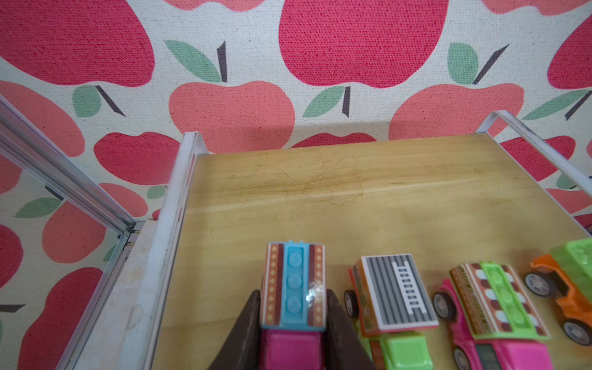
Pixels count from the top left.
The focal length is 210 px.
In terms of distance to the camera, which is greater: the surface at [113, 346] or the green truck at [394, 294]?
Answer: The surface at [113, 346].
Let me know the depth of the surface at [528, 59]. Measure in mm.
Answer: 260 mm.
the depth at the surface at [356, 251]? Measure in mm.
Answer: 139 mm.
